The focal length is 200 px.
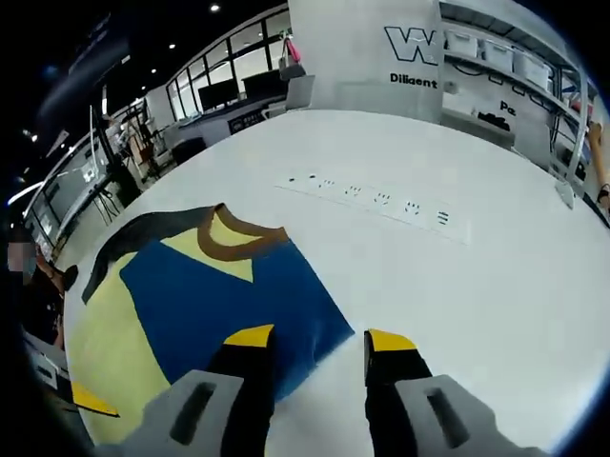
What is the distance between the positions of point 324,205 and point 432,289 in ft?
0.532

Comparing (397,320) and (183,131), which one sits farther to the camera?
(183,131)

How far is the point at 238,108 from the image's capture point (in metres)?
1.639

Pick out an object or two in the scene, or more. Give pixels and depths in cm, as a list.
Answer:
- brown collar [229,243]: 21.8 cm
- white worktop [448,285]: 15.3 cm
- dark sleeve [144,233]: 25.5 cm
- garment [181,305]: 16.2 cm

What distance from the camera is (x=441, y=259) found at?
0.174 m

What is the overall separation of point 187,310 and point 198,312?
0.015m

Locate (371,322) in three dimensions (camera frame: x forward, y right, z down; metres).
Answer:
(0.143, 0.043, 0.065)

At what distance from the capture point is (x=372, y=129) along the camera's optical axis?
49.3cm

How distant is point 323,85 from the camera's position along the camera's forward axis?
6.226 feet

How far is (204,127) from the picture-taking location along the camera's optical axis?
1733 millimetres

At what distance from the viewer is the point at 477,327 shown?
0.385 ft

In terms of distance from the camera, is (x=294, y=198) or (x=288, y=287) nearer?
(x=288, y=287)

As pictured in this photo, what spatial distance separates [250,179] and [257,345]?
1.023 ft

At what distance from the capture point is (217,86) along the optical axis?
6.089ft

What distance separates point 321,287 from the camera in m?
0.168

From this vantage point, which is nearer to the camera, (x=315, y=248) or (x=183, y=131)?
(x=315, y=248)

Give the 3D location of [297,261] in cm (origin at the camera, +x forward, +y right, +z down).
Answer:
(19.0, -1.8, 2.2)

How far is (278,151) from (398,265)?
0.365 metres
